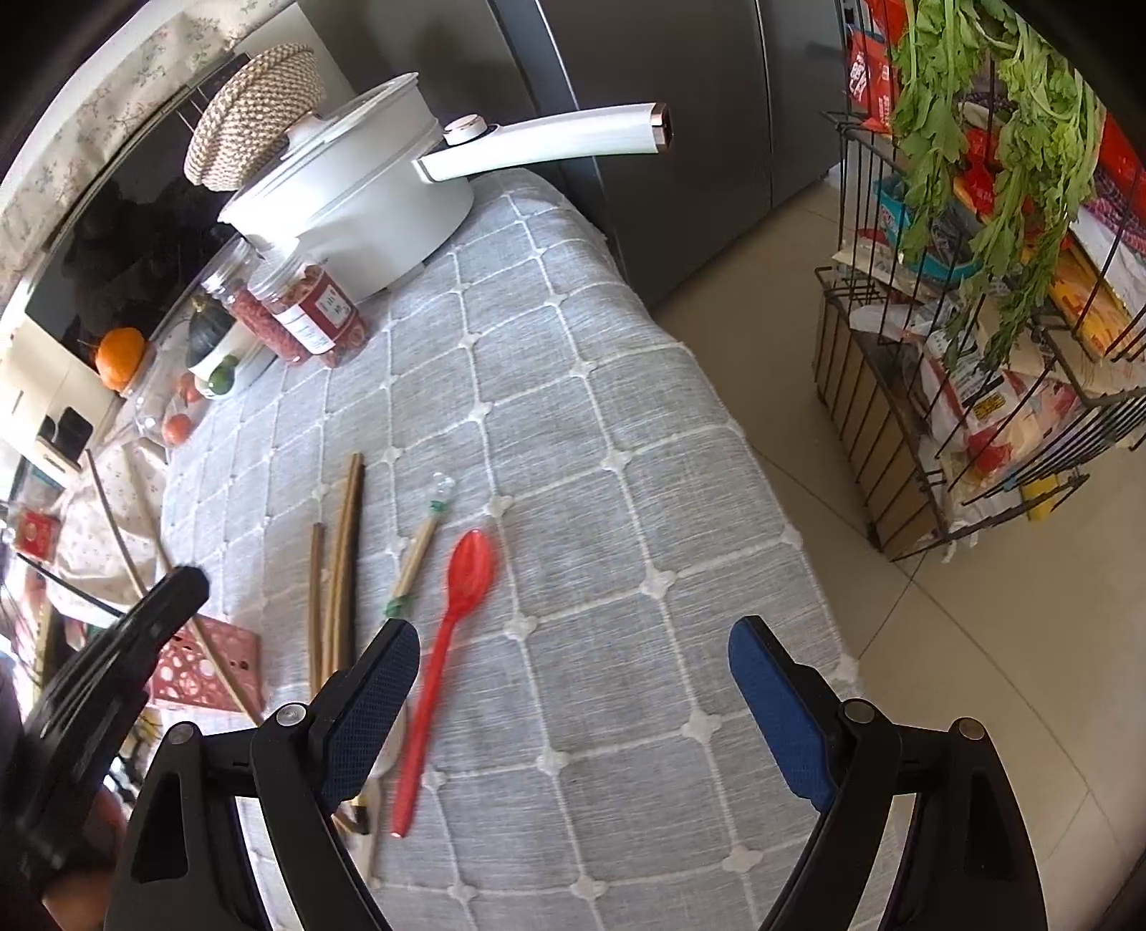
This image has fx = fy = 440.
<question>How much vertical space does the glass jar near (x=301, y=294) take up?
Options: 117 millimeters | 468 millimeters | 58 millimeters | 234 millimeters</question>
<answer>117 millimeters</answer>
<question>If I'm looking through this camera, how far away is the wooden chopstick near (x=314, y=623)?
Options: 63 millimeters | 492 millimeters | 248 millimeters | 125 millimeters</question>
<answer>248 millimeters</answer>
